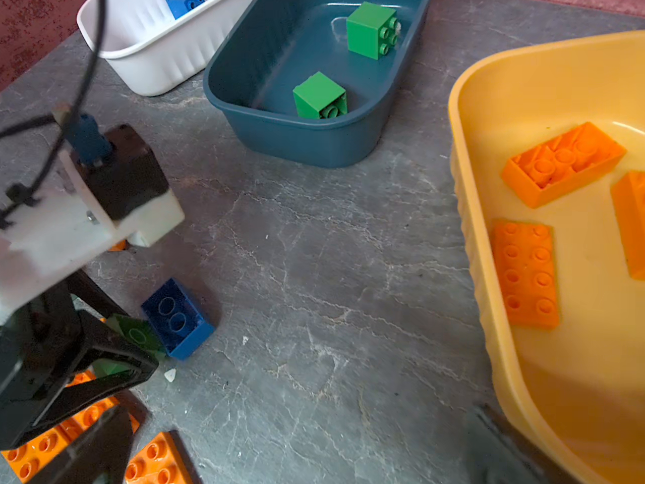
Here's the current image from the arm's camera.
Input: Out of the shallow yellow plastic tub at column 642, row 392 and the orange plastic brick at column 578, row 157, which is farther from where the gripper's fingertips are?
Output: The orange plastic brick
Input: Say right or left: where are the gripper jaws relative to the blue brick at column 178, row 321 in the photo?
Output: Right
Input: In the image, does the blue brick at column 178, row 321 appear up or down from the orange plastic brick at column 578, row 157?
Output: Down
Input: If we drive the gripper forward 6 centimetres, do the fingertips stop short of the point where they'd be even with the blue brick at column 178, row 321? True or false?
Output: True
